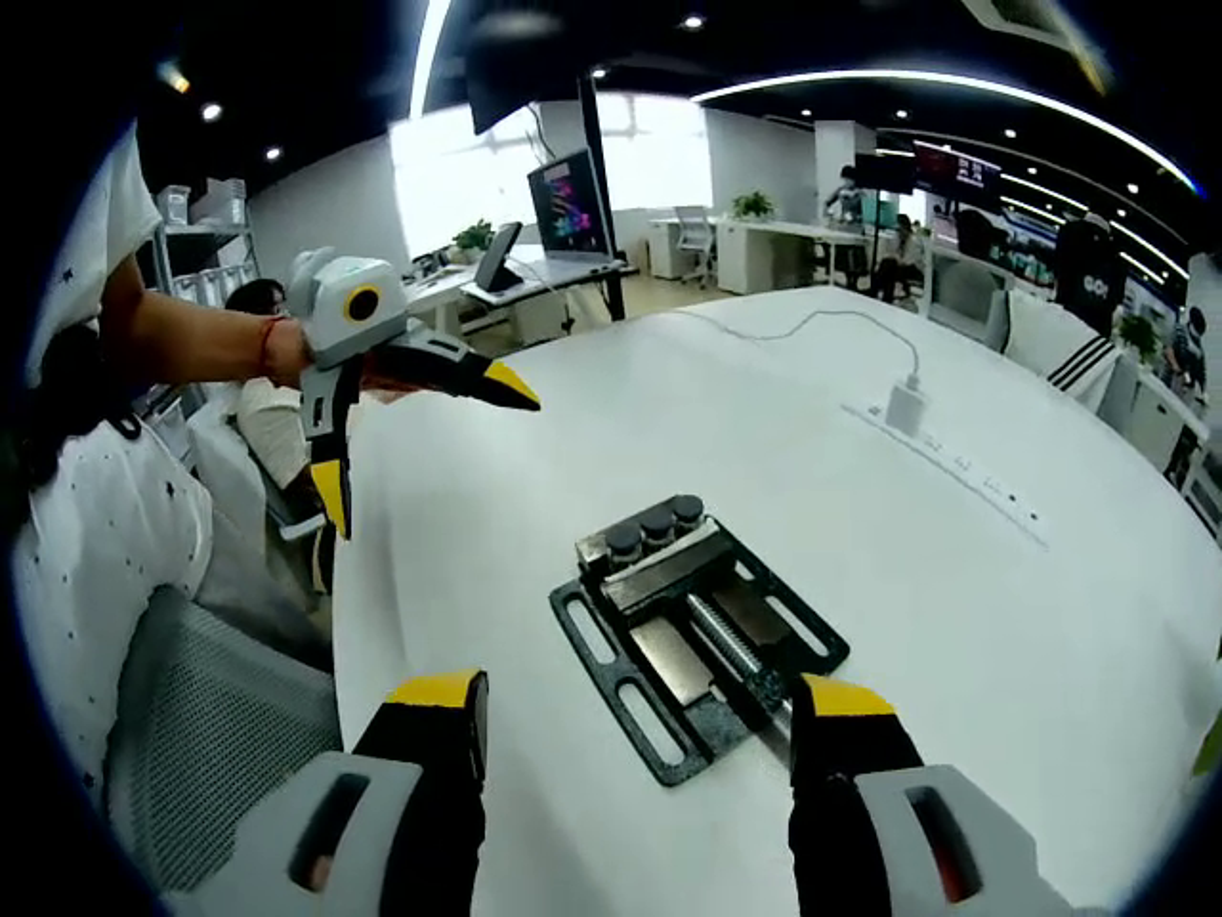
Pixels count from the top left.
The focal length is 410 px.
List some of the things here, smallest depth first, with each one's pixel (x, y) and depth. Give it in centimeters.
white power adapter: [905, 407], 36.2 cm
computer monitor: [491, 274], 67.8 cm
computer monitor: [564, 193], 68.0 cm
white office desk: [438, 297], 164.1 cm
green potted plant: [472, 241], 244.3 cm
white office desk: [747, 251], 302.6 cm
green potted plant: [753, 205], 304.7 cm
gray mesh chair: [697, 235], 345.1 cm
white office desk: [665, 258], 384.9 cm

